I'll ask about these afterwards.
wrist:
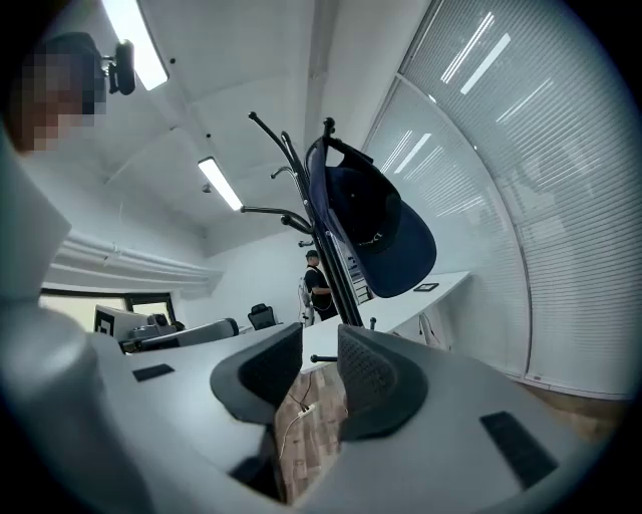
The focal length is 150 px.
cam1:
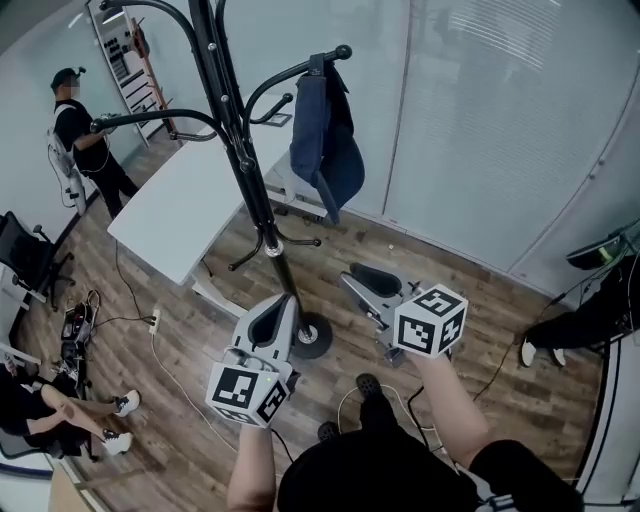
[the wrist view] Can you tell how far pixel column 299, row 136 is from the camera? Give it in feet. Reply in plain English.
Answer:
Somewhere near 6.6 feet.
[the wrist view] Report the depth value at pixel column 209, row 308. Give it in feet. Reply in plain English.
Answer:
9.3 feet.
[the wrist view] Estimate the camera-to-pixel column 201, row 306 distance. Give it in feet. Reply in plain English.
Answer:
It's roughly 8.6 feet from the lens.
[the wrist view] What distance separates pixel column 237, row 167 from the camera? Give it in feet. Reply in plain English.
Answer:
Looks like 7.1 feet.
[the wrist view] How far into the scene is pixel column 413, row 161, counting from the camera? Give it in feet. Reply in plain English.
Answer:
Close to 3.2 feet.
